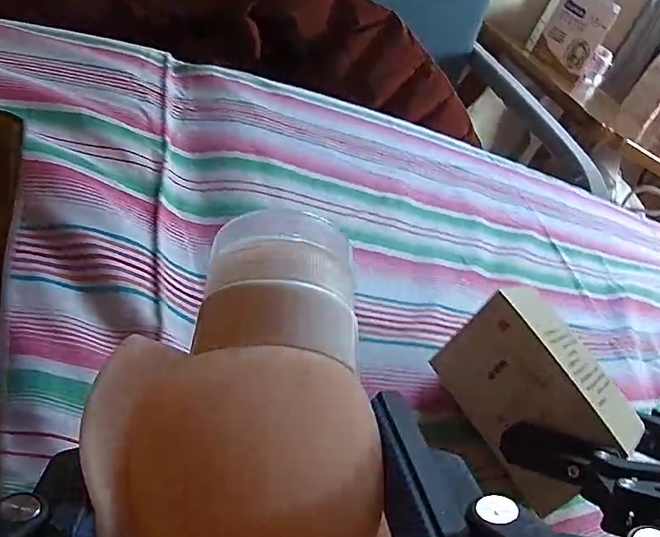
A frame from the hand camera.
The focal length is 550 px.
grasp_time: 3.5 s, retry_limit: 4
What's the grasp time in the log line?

3.5 s

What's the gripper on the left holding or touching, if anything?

It's holding a peach-coloured bottle with a clear cap.

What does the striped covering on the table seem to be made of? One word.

Fabric

Which sits closer to the camera, point column 337, row 436 or point column 64, row 438, in this frame? Answer in JSON.

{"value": "point column 337, row 436"}

Estimate the camera's range to the brown jacket seen at column 314, row 34. In inches, please. Answer in JSON.

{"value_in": 23.4}

What's the as-the-crow-flies distance from the peach-coloured bottle seen at column 242, row 490 to the brown jacket seen at column 314, row 34? In inches, please. Answer in JSON.

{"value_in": 23.4}

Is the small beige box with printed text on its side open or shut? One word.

Shut

